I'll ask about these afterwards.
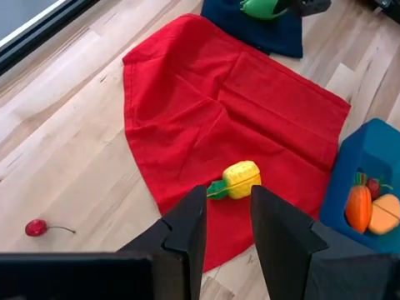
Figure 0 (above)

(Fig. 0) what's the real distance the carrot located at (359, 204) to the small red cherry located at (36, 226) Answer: 44cm
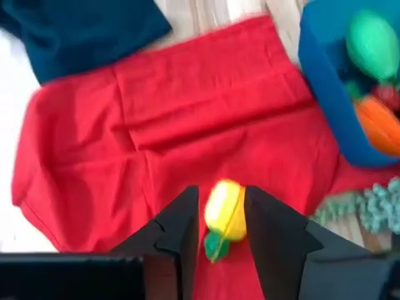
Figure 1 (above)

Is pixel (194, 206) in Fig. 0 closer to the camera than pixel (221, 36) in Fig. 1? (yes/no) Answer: yes
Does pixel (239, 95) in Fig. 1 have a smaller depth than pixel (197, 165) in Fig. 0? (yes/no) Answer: yes
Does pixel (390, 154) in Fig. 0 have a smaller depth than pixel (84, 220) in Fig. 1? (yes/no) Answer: no
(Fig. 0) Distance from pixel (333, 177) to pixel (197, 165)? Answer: 22cm
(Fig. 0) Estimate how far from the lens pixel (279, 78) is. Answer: 48cm
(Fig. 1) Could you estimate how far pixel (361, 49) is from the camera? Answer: 30cm
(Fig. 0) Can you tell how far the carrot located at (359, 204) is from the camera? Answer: 39cm
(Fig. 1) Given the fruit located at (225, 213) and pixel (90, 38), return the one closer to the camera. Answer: the fruit located at (225, 213)
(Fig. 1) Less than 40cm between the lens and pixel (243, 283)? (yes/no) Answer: yes
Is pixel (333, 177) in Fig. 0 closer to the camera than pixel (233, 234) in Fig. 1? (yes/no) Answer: no
